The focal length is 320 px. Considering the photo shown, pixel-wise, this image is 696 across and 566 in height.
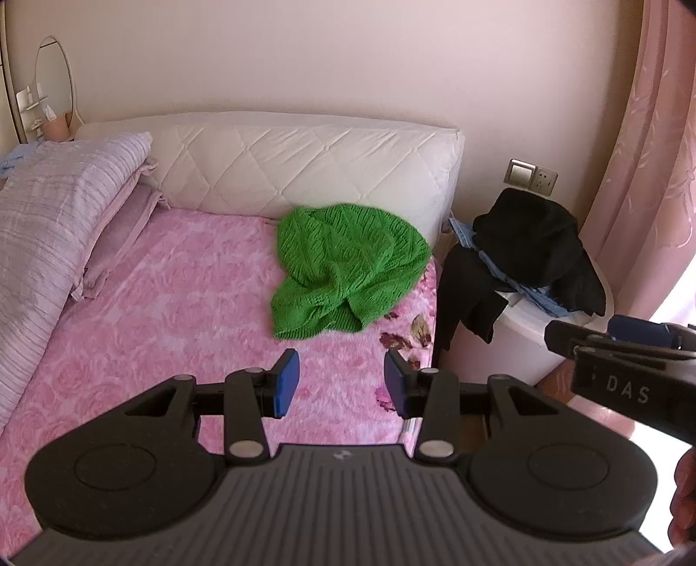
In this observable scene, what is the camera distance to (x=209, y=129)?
33.24 inches

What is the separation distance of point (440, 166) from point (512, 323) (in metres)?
0.420

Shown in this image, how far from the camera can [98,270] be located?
0.753 meters

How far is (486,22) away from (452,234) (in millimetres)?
641

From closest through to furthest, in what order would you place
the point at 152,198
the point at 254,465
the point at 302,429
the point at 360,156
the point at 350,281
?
the point at 254,465, the point at 302,429, the point at 350,281, the point at 360,156, the point at 152,198

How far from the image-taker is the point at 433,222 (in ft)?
2.792

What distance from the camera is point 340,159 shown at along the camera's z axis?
2.575 feet

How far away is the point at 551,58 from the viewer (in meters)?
0.605

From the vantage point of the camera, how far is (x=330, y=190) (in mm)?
813

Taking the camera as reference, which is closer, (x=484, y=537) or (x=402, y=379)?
(x=484, y=537)

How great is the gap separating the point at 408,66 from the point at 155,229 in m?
0.889

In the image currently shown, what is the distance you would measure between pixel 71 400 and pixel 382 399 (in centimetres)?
66.5

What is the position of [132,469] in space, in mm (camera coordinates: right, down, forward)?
(-41, 38, 48)

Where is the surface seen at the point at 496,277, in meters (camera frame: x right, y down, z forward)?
(0.375, -0.007, 0.713)

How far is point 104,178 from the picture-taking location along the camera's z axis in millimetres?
654

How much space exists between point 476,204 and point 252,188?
69.4 centimetres

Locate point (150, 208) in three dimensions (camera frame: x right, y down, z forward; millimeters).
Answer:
(-615, -237, 925)

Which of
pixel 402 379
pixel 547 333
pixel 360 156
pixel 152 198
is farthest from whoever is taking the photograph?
pixel 152 198

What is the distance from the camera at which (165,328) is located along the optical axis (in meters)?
0.654

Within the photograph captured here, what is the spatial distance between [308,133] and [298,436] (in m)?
0.711

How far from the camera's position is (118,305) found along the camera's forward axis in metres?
0.693

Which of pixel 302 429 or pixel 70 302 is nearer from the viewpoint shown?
pixel 302 429
